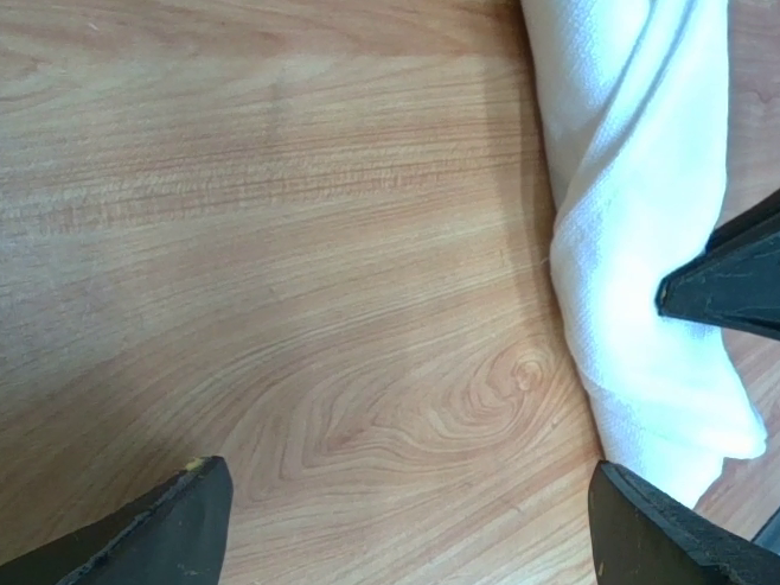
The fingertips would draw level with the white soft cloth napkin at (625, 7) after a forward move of 4.7 inches.
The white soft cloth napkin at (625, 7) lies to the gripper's right.
